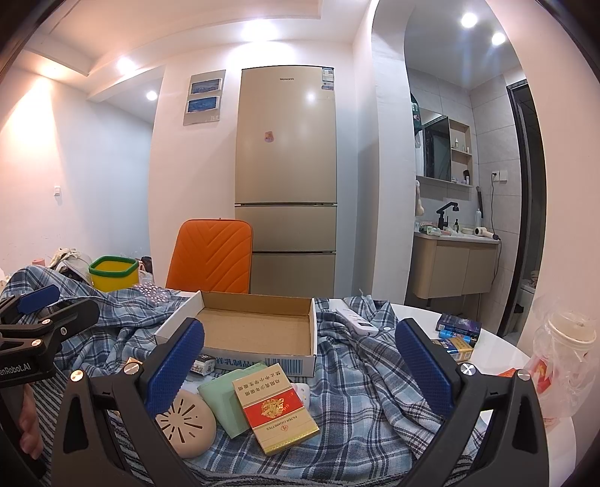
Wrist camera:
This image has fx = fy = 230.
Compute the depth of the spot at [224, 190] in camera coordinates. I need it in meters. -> Roughly 1.593 m
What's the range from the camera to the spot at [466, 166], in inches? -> Roughly 60.6 in
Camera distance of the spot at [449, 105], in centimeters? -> Roughly 144.1 cm
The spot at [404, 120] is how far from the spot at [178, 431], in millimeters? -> Roughly 1545 mm
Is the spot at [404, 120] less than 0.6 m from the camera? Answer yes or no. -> No
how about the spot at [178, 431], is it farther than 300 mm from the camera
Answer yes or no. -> No
